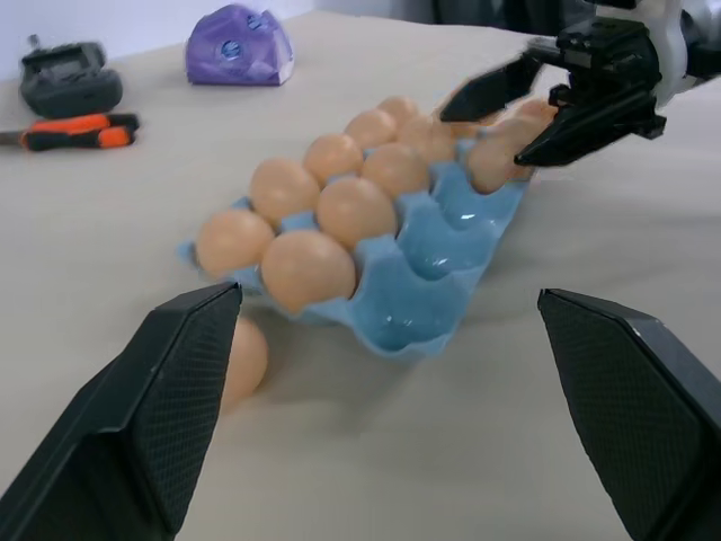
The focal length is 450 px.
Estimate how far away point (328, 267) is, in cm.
19.9
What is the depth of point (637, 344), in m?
0.069
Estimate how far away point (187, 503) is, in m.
0.073
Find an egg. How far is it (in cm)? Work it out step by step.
Position in the image: (306, 269)
Edges: (264, 281), (350, 255)
Size in pixels = √((350 - 264)² + (281 - 255)²) = 90 px
Real size ≈ 4.1 cm
Depth = focal length · real size / size in pixels = 450 · 4.1 / 90 = 20.5 cm
